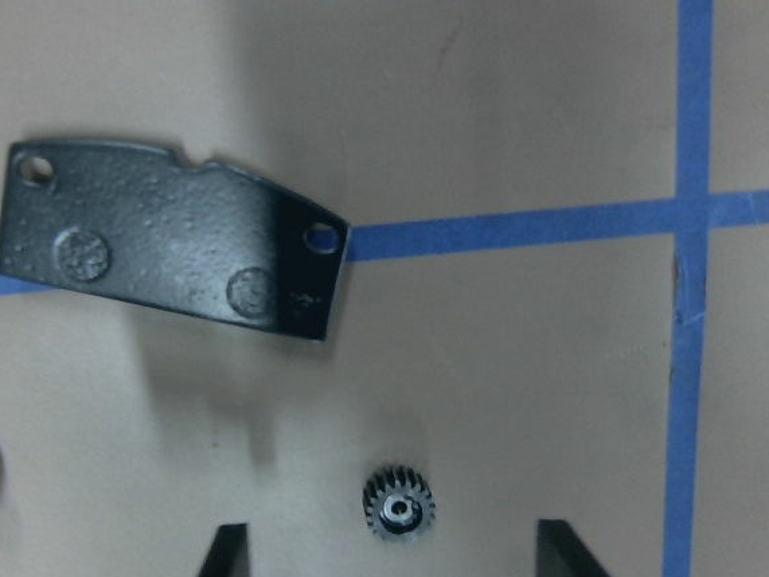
To land the fingertips on the bearing gear, translate the gripper 0.005 meters to the right, 0.002 meters up and 0.032 meters forward.
